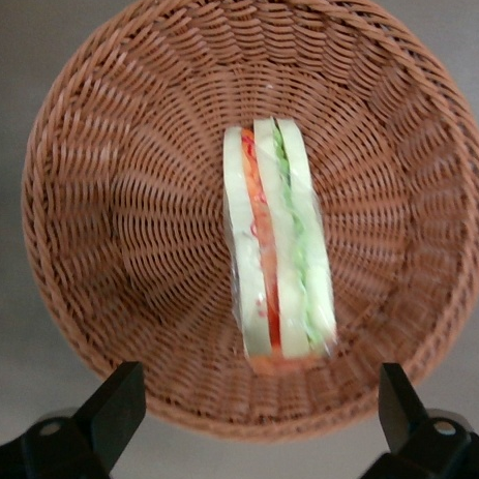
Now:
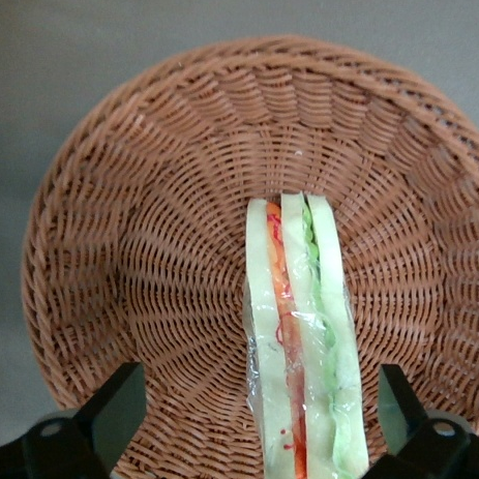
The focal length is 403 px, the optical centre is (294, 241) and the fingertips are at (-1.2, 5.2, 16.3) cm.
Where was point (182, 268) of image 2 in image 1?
[169, 201]
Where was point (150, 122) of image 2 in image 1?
[132, 60]
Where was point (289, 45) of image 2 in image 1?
out of view
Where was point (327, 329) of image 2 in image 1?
[296, 221]
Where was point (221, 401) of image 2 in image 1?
[212, 330]
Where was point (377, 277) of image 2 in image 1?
[347, 197]
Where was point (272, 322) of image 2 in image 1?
[247, 219]
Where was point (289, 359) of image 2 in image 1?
[262, 246]
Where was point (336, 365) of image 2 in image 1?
[305, 248]
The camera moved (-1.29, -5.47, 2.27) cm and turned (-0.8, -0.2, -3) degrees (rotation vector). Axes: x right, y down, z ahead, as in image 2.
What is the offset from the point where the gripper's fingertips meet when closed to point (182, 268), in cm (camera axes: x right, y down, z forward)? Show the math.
In image 1: (169, 201)
Lens distortion: small
Without the rotation = (169, 201) rotated by (0.8, 0.2, 3) degrees = (173, 189)
Disparity in y = 189 - 268 = -79 px
Pixels from centre = 189 - 241 = -52 px
Depth = (focal length * move down - pixels from centre * move ahead) / disparity = (403 * (-5.47) - (-52) * 2.27) / (-79) = (-2204.41 - (-118.04)) / (-79) = -2086.37 / (-79) = 26.4 cm
Right of the camera = (x - centre x) * depth / focal length = (182 - 294) * 26.4 / 403 = -7.3 cm
Down from the camera = (y - centre y) * depth / focal length = (268 - 241) * 26.4 / 403 = 1.8 cm
Offset = (right, down, depth) - fingertips = (-7.3, 1.8, 26.4) - (-1.2, 5.2, 16.3) = (-6.1, -3.4, 10.1) cm
Between the fingers? no
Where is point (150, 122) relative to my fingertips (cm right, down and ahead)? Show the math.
In image 1: (132, 60)
Lens distortion: small
Without the rotation = (132, 60) rotated by (0.8, 0.2, 3) degrees = (142, 45)
Disparity in y = 45 - 122 = -77 px
Pixels from centre = 45 - 241 = -196 px
Depth = (focal length * move down - pixels from centre * move ahead) / disparity = (403 * (-5.47) - (-196) * 2.27) / (-77) = (-2204.41 - (-444.92)) / (-77) = -1759.49 / (-77) = 22.9 cm
Right of the camera = (x - centre x) * depth / focal length = (150 - 294) * 22.9 / 403 = -8.2 cm
Down from the camera = (y - centre y) * depth / focal length = (122 - 241) * 22.9 / 403 = -6.8 cm
Offset = (right, down, depth) - fingertips = (-8.2, -6.8, 22.9) - (-1.2, 5.2, 16.3) = (-7.0, -12.0, 6.6) cm
Between the fingers? no
